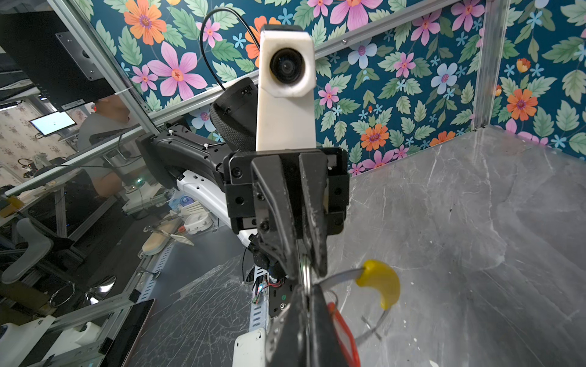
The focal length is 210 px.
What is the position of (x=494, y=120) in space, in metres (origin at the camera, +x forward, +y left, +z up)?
(0.712, -0.645, 0.181)

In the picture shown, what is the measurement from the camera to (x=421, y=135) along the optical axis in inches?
29.93

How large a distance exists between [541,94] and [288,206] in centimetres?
80.2

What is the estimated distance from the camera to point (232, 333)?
1.445 ft

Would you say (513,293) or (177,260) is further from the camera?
(177,260)

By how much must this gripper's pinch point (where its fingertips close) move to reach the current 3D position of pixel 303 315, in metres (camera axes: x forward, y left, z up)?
(-0.021, 0.000, 0.004)

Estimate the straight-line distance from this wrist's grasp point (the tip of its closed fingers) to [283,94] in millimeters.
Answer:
118

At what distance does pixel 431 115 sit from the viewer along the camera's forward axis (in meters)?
0.73

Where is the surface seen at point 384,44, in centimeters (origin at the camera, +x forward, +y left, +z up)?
(60.1, -22.4, 36.1)

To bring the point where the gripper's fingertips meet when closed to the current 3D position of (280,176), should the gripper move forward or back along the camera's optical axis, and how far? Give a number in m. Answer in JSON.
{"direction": "forward", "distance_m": 0.037}

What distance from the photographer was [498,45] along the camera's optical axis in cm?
61.1

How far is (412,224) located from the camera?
1.661 feet

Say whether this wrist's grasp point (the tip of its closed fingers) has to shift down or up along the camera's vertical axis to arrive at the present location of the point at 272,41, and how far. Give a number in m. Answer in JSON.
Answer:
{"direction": "up", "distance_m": 0.129}

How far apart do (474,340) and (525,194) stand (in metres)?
0.35

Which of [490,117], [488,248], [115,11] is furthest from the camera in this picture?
[490,117]

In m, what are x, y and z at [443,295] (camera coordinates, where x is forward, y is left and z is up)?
(0.374, -0.246, -0.203)

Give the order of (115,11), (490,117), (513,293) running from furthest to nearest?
(490,117), (115,11), (513,293)

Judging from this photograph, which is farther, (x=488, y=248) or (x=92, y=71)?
(x=92, y=71)

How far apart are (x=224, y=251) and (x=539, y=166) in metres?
0.88

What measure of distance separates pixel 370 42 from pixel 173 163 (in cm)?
58.8

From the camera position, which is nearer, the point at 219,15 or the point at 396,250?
the point at 396,250

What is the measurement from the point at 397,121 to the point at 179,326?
0.84 metres

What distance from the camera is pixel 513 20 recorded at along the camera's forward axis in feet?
1.84

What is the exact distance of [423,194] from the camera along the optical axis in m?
0.56

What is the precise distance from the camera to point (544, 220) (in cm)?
41.5

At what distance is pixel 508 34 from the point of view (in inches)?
23.00
